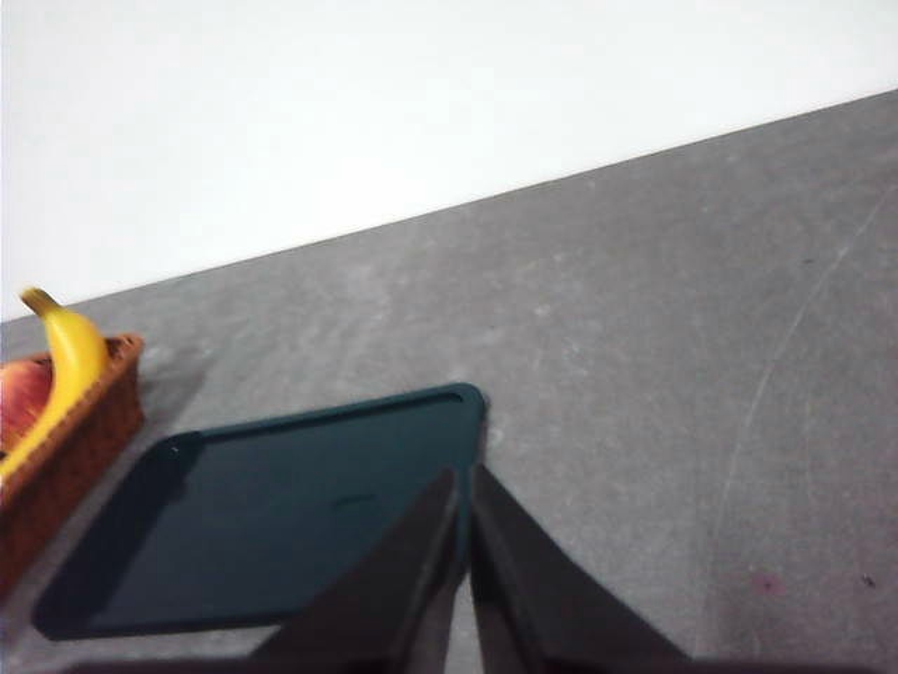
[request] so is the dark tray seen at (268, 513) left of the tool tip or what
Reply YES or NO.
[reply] YES
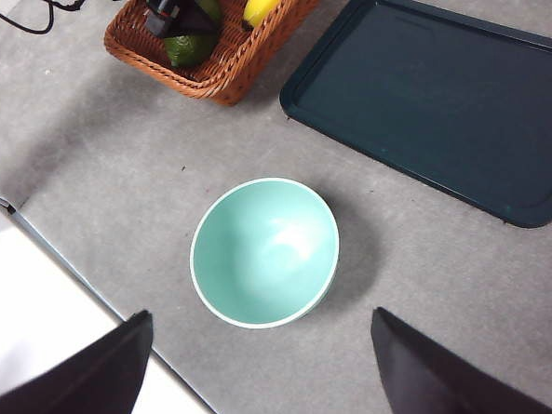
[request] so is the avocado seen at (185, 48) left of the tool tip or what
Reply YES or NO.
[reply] YES
